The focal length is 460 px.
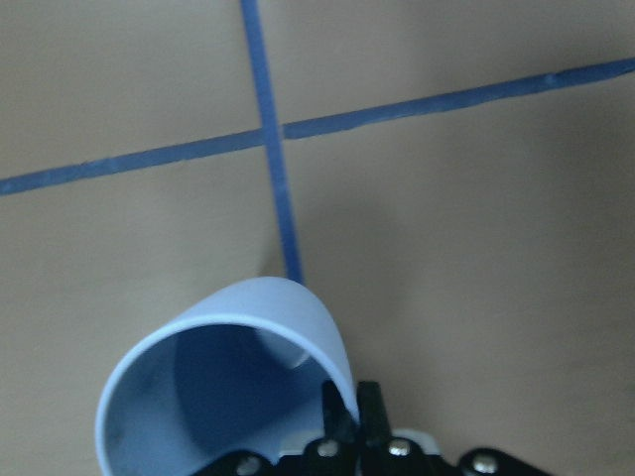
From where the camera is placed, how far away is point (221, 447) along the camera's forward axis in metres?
0.18

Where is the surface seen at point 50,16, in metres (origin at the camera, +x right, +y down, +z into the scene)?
(-0.162, -0.132, 0.272)

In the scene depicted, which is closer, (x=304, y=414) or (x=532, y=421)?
(x=304, y=414)

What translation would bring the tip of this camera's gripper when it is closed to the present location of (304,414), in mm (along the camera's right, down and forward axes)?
(-20, 21, 45)

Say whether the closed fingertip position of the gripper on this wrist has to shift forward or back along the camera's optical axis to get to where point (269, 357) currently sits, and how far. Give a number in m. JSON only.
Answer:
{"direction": "forward", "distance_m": 0.087}

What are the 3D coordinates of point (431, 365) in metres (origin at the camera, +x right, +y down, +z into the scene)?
(0.066, 0.077, 0.276)

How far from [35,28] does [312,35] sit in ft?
0.54

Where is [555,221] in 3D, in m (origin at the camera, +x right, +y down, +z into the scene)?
(0.137, -0.009, 0.269)

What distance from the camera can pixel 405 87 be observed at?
10.51 inches

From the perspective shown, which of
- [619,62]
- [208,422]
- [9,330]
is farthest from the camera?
[9,330]

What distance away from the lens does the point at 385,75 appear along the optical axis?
26.7 centimetres

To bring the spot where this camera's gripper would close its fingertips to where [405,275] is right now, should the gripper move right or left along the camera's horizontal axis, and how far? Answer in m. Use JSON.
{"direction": "right", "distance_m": 0.038}

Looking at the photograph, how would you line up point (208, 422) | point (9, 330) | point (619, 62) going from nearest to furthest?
point (208, 422) < point (619, 62) < point (9, 330)

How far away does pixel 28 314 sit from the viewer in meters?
0.28

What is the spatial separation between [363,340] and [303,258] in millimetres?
62

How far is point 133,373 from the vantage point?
0.15m

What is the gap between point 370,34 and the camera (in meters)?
0.27

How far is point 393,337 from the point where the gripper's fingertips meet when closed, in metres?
0.12

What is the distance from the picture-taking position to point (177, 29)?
0.27 metres

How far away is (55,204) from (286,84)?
15.8 centimetres

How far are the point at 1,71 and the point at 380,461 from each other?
1.005 feet

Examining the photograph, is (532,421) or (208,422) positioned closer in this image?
(208,422)

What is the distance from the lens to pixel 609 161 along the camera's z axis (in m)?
0.27

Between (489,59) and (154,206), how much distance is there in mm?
215

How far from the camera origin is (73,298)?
11.06 inches

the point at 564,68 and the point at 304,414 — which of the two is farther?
the point at 564,68

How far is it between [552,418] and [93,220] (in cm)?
30.1
